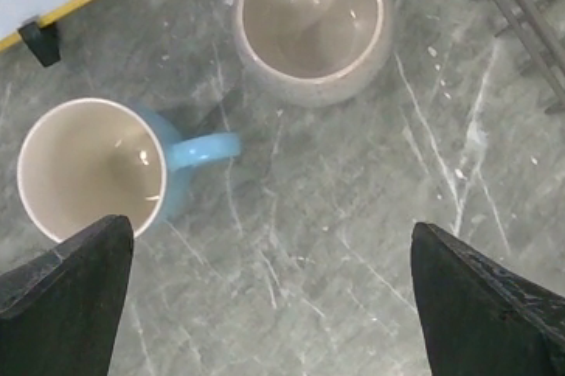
Q: If the camera pans left, does the light blue mug at (98, 159) leave the frame earlier or later than whatever is at the centre right now?
A: later
Q: To swap the places of the light blue mug at (98, 159) and the cream-white mug at (312, 5), which way in the image must the light blue mug at (98, 159) move, right or left?
A: right
